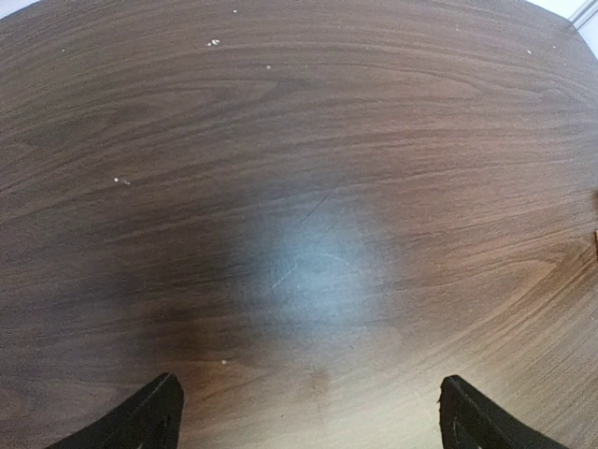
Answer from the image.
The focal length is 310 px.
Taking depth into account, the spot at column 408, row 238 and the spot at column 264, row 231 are 98 millimetres apart.
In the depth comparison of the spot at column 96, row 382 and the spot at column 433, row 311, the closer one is the spot at column 96, row 382.
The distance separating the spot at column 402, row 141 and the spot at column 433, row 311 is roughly 129 millimetres.
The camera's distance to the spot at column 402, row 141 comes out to 230 millimetres.
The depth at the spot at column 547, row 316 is 218 millimetres.
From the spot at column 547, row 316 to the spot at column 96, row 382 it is 354 millimetres.
